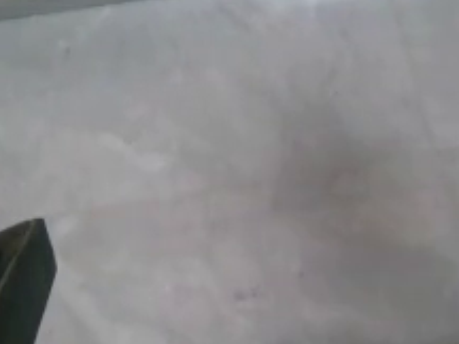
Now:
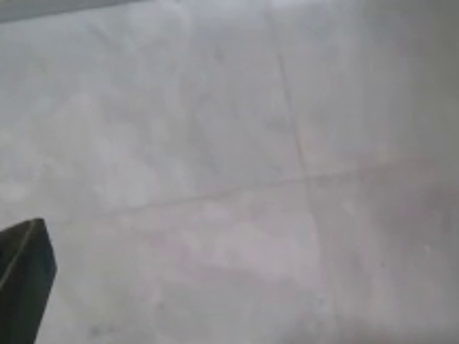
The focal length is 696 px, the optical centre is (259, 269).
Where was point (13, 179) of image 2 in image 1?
[152, 151]
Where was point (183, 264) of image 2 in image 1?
[321, 234]
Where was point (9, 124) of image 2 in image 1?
[145, 98]
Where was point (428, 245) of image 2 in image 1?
out of view
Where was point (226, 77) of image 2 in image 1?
[352, 54]
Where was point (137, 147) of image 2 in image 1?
[270, 121]
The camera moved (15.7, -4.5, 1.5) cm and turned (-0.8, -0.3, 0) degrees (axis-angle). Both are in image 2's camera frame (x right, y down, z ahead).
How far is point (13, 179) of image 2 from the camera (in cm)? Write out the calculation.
In image 1: (152, 151)
Lens distortion: small
Without the rotation = (152, 151) rotated by (0.8, 0.3, 0) degrees = (155, 141)
Parallax in x = 155 - 13 = 142 px
Pixels from centre = 155 - 259 = -104 px
Depth = (focal length * move right - pixels from centre * move ahead) / parallax = (696 * 15.7 - (-104) * 1.5) / 142 = (10927.2 - (-156)) / 142 = 11083.2 / 142 = 78.1 cm
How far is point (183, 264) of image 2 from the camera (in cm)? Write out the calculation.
In image 1: (321, 234)
Lens distortion: small
Without the rotation = (321, 234) rotated by (0.8, 0.3, 0) degrees = (325, 224)
Parallax in x = 325 - 183 = 142 px
Pixels from centre = 325 - 259 = 66 px
Depth = (focal length * move right - pixels from centre * move ahead) / parallax = (696 * 15.7 - 66 * 1.5) / 142 = (10927.2 - 99) / 142 = 10828.2 / 142 = 76.3 cm
